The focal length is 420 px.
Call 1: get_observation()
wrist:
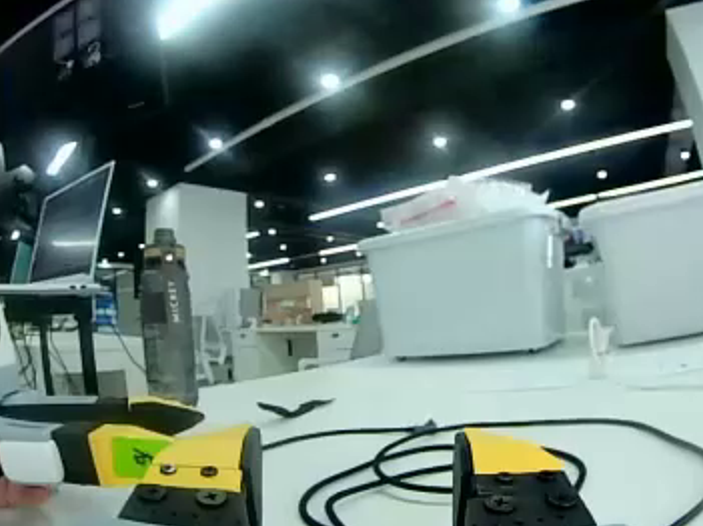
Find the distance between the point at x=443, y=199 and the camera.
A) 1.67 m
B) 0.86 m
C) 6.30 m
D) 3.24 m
B
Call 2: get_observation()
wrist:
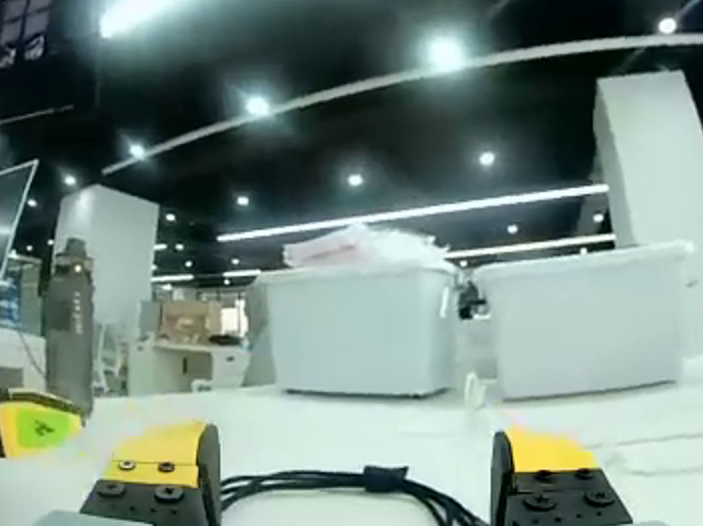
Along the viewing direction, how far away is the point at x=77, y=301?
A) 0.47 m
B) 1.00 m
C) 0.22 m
A
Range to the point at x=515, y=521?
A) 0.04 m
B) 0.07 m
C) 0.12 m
B
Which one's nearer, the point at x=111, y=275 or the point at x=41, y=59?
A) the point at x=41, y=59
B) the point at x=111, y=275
A
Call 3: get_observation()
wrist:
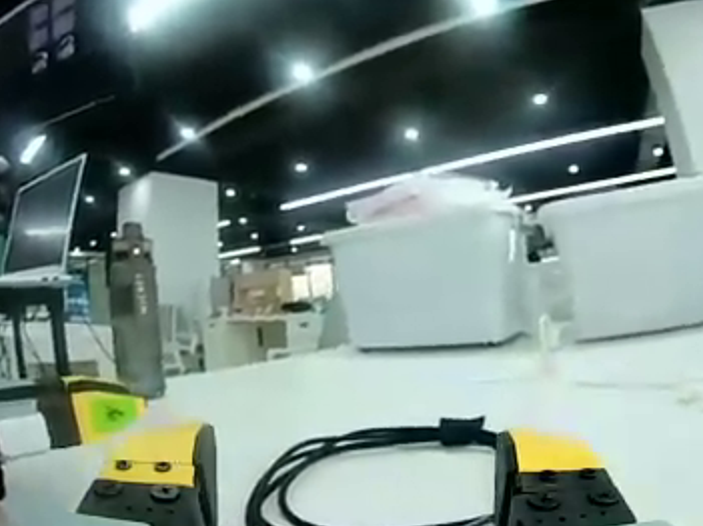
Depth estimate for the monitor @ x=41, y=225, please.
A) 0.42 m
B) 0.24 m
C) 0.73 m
C
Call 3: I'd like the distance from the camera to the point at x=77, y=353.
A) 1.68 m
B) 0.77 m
A
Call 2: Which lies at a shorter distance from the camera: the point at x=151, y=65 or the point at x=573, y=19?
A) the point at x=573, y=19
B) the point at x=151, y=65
A
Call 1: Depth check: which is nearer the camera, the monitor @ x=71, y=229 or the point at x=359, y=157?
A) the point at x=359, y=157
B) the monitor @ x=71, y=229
B
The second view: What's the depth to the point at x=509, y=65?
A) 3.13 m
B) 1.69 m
A
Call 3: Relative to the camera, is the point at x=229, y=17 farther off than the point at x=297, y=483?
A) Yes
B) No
A
